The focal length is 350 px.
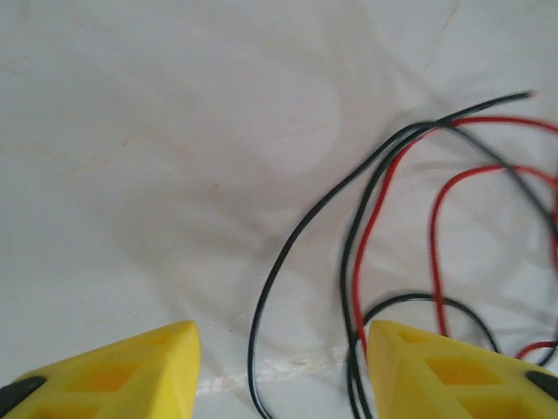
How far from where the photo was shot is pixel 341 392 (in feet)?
0.535

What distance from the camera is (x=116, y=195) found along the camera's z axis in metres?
0.144

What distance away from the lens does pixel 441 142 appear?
0.164 meters

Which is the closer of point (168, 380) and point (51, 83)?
point (168, 380)

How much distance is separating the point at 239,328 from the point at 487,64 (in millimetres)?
170

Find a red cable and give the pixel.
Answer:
(378,206)

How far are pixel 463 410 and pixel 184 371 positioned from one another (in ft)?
0.189

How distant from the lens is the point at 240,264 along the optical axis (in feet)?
0.503

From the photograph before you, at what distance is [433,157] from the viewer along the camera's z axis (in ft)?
0.539

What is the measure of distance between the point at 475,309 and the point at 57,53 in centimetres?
22.0

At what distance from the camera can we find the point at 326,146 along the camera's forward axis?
15.6cm

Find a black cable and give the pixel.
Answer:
(291,241)

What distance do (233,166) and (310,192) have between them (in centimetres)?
3.5

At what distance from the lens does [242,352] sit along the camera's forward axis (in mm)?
155

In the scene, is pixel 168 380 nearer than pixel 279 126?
Yes

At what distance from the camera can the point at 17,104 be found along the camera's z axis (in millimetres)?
137

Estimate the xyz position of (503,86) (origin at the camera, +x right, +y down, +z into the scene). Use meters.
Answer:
(0.109, -0.060, 0.168)

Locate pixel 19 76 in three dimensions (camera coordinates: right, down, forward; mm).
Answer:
(-103, -53, 137)
